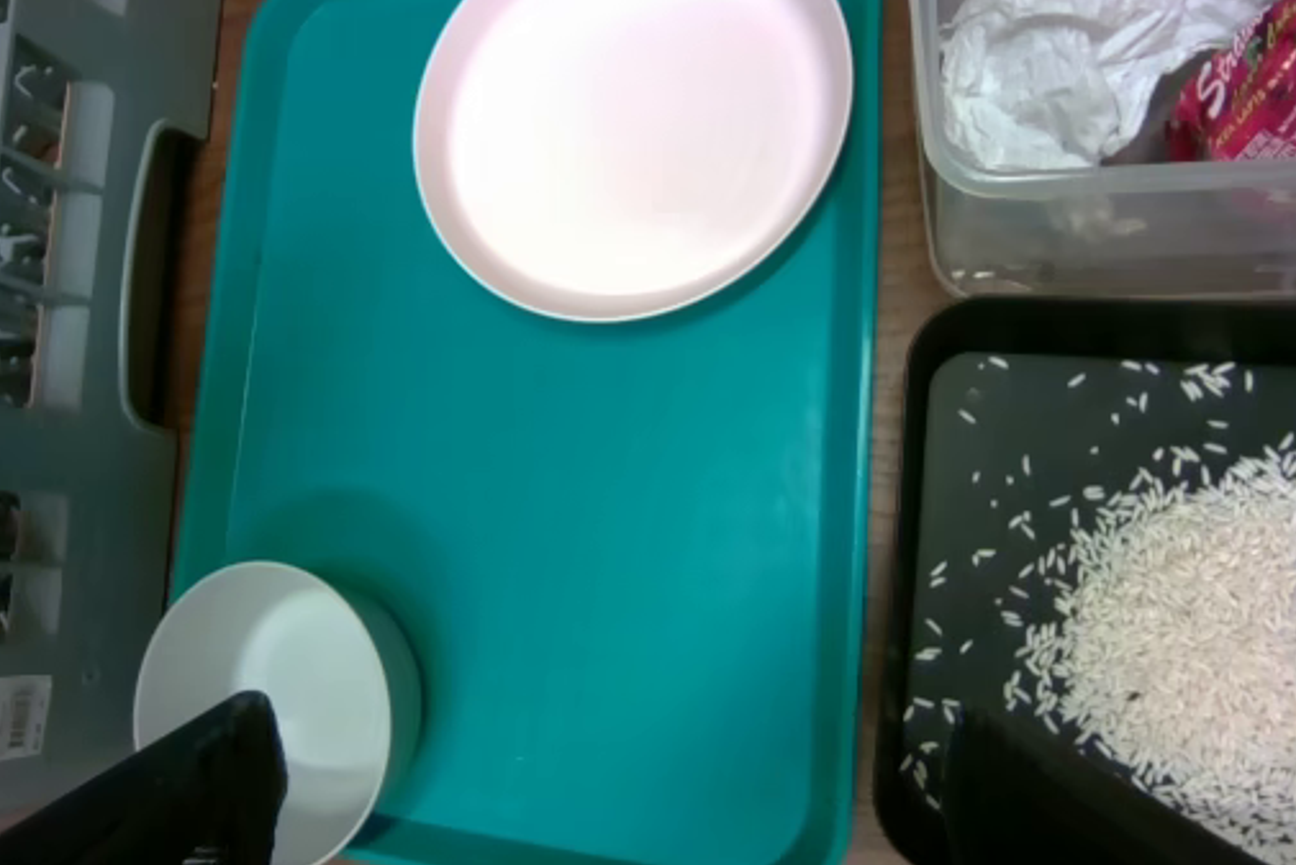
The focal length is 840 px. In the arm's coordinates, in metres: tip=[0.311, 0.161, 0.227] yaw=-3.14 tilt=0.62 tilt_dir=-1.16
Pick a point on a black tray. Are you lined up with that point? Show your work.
Black tray: at (1292, 340)
Going straight down, the gripper lands at: (774, 605)
Offset right in the image ≈ 0.171 m
Offset up in the image ≈ 0.092 m
Image right, in the arm's axes = (cos(yaw), sin(yaw)) = (cos(-3.14), sin(-3.14)) = (-1.000, -0.002)
Image up, in the arm's axes = (-sin(yaw), cos(yaw)) = (0.002, -1.000)
Move = offset right × image right + offset up × image up = 0.171 × (-1.000, -0.002) + 0.092 × (0.002, -1.000) = (-0.171, -0.092) m
New position = tip + move = (0.311, 0.161) + (-0.171, -0.092) = (0.140, 0.069) m
Distance to move = √((-0.171)² + (-0.092)²) = 0.194 m
Lined up (within 0.02 m)? 0.194 ≥ 0.02, so no
